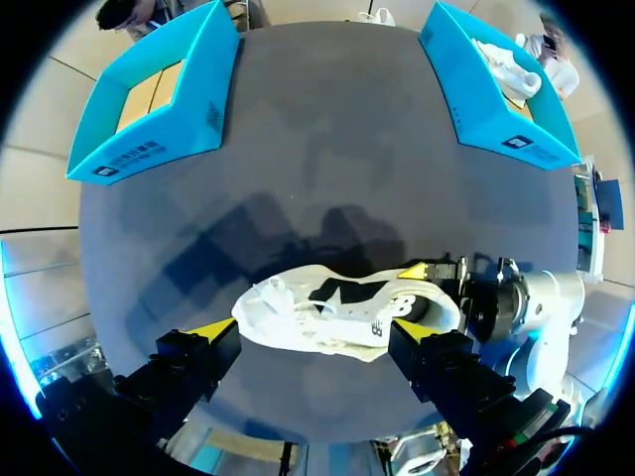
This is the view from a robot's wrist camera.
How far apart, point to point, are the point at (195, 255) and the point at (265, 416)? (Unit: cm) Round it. Around 36 centimeters.
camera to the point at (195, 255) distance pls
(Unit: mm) Around 307 millimeters.
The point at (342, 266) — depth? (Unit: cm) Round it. Around 30 centimeters.
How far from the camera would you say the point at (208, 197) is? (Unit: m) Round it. Around 0.30 meters.
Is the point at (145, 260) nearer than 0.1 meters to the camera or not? Nope.
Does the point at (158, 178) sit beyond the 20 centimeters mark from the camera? Yep.
